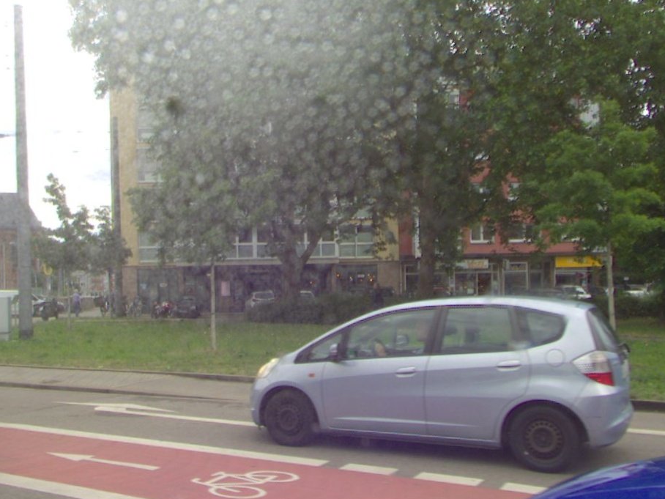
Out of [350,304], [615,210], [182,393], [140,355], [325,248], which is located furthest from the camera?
[325,248]

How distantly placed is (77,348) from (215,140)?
23.6 ft

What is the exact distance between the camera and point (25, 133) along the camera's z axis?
22.0m

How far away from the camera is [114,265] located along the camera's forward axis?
35.9m

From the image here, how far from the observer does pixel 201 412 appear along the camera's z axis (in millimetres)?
9574

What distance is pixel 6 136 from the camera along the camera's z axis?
21.9 meters

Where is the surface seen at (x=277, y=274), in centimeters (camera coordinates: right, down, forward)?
(-404, 171, 5091)

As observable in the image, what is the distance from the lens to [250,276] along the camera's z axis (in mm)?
51477

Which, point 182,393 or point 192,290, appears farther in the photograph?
point 192,290

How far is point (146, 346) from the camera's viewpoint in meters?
19.8

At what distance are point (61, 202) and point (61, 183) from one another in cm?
72

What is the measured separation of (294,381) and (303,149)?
65.6ft

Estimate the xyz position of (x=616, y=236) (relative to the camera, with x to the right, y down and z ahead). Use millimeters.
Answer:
(5128, -208, 13815)

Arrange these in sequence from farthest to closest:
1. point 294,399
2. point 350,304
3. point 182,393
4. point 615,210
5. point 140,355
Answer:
point 350,304
point 140,355
point 615,210
point 182,393
point 294,399

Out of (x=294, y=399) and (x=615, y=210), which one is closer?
(x=294, y=399)

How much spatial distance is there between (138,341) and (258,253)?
26.5 metres

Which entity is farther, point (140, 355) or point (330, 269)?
point (330, 269)

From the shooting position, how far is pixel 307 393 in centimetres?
721

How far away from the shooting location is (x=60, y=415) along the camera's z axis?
30.2 feet

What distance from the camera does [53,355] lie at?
17656mm

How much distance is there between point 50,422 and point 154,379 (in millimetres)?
4287

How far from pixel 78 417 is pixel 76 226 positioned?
19828 millimetres

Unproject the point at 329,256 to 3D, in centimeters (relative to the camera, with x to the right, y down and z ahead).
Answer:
(-29, 43, 4987)
